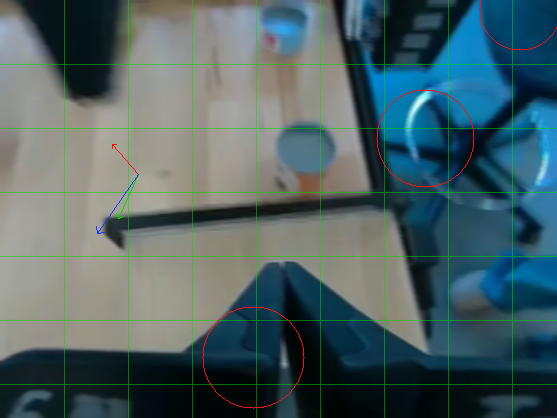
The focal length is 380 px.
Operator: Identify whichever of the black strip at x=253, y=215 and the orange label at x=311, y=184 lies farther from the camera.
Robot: The orange label sits farther back.
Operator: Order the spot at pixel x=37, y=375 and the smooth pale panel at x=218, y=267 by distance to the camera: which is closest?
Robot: The spot at pixel x=37, y=375 is closest.
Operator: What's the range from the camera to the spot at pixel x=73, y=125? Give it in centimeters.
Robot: I'd estimate 45.4 cm.
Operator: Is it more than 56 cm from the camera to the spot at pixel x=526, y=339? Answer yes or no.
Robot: yes
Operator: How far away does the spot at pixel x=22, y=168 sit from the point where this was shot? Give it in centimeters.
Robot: Estimated at 42.7 cm.
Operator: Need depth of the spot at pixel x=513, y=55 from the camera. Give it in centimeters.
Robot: The camera is 81.9 cm from the spot at pixel x=513, y=55.
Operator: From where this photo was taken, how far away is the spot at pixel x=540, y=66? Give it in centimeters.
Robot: Somewhere near 79.4 cm.
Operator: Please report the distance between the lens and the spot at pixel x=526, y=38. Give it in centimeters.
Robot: Roughly 81.4 cm from the viewpoint.
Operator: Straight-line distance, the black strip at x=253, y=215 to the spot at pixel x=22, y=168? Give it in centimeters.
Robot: That's roughly 35.1 cm.
